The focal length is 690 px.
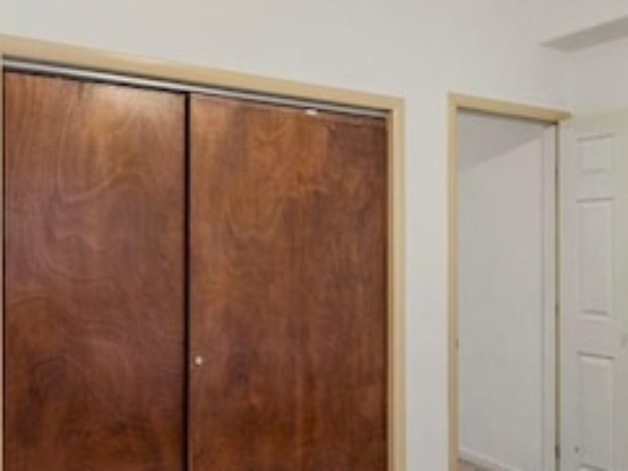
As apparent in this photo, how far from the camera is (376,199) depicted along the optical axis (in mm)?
2966

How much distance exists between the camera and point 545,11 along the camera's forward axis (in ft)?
11.3

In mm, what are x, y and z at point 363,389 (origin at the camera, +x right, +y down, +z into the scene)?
(226, 663, 2917)

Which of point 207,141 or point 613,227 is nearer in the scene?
point 207,141

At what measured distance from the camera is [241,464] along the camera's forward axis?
2633 millimetres

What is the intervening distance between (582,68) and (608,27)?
1.20ft

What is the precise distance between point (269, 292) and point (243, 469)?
0.68 meters

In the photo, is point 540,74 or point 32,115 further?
point 540,74

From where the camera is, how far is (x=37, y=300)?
2.28m

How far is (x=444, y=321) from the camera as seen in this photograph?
3089mm

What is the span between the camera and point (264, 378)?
8.85 feet

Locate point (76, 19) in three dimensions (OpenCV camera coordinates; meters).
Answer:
(-0.75, -0.69, 2.35)

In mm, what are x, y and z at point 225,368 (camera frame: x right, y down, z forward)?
(-318, 507, 2613)

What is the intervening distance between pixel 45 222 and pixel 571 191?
8.18 feet

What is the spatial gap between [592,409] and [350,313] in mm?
1438

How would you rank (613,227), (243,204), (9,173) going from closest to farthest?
(9,173), (243,204), (613,227)

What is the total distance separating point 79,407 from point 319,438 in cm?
96

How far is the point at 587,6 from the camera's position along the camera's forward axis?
126 inches

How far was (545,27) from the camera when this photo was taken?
3439 mm

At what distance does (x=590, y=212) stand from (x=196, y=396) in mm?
2124

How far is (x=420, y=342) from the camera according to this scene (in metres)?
3.03

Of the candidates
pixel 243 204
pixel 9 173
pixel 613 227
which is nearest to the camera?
pixel 9 173
